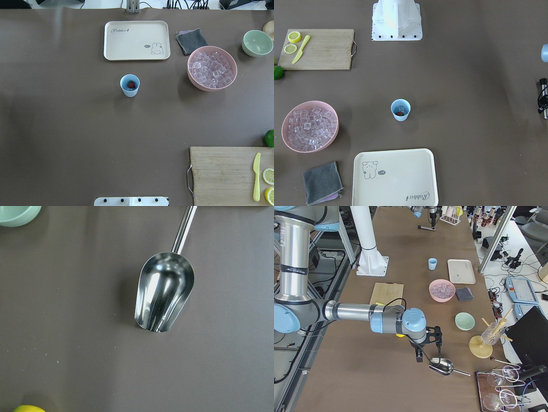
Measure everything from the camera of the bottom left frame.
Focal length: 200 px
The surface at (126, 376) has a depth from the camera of 37.3 cm.
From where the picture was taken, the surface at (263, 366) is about 36.9 cm away.
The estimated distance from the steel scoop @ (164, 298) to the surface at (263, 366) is 22.5 cm.
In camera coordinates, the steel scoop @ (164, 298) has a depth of 37.0 cm.
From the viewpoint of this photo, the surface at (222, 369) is 37.1 cm away.
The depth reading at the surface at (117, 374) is 37.4 cm.
